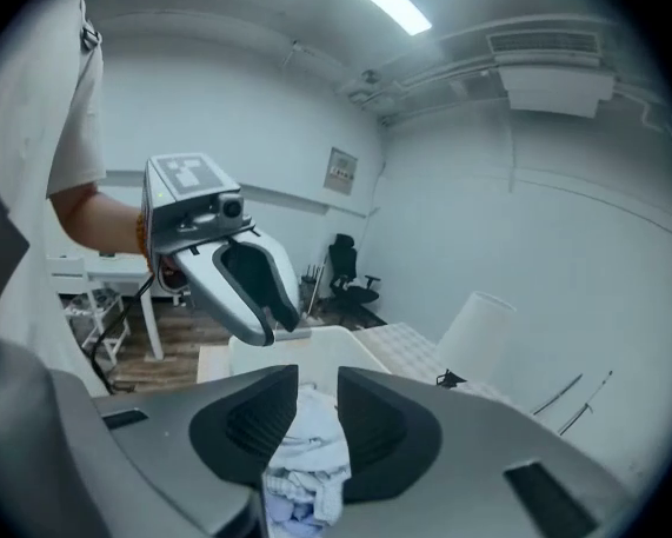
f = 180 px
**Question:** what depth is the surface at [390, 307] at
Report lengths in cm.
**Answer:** ~228.6 centimetres

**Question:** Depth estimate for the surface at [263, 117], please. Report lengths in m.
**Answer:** ~1.424 metres

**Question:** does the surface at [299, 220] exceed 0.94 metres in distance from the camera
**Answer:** yes

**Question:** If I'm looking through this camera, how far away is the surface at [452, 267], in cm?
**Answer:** ~168.8 centimetres

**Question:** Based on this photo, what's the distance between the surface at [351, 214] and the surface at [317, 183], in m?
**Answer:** ~0.674 metres

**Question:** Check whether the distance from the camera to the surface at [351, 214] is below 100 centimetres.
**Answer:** no

